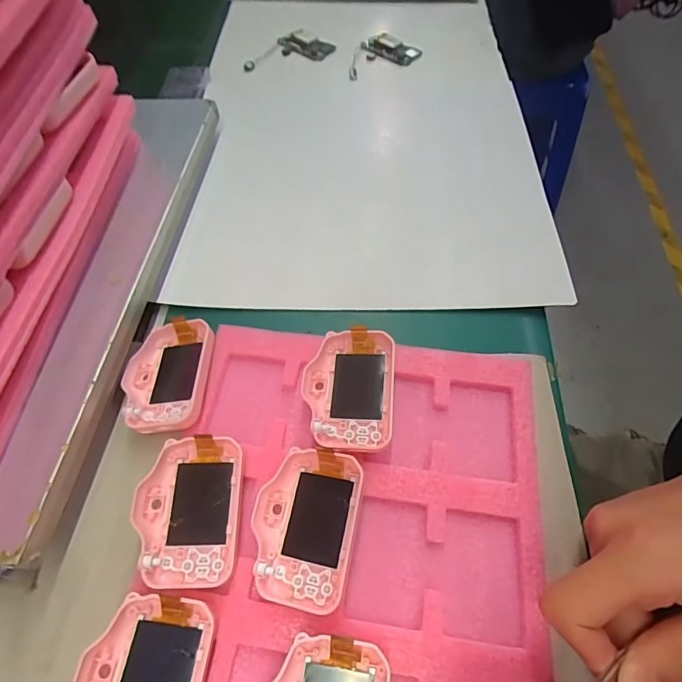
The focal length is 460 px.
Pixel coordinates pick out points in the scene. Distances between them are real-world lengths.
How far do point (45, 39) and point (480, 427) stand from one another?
15.18 inches

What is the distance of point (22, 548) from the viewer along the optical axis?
9.58 inches

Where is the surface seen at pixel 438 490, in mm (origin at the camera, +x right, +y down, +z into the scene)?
(60, 92, 286)

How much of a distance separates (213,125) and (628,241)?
4.668 feet

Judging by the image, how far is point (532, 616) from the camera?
0.821 ft

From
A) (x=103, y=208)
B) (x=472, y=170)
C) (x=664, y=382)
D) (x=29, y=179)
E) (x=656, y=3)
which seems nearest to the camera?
(x=29, y=179)

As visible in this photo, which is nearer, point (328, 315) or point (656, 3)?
point (328, 315)

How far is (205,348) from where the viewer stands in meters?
0.340

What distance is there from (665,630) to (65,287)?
37.9 centimetres

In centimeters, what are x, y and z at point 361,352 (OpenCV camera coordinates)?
(1.5, 0.8, 33.0)

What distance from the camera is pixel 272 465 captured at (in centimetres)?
29.8

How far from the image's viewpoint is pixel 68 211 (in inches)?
12.66

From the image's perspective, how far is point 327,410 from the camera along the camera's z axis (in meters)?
0.314

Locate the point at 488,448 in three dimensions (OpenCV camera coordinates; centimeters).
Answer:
(9.7, 7.1, 30.7)

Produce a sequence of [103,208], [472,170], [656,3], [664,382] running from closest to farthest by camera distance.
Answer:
[103,208] → [472,170] → [656,3] → [664,382]

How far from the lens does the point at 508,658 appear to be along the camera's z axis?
24.0cm

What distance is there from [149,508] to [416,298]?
936mm

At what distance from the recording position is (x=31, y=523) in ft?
0.820

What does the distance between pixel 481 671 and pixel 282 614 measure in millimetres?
107

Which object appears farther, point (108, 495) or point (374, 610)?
point (108, 495)

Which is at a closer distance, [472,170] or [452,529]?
[452,529]

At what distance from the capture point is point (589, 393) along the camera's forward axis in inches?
43.86

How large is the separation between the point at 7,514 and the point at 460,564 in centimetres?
25.4
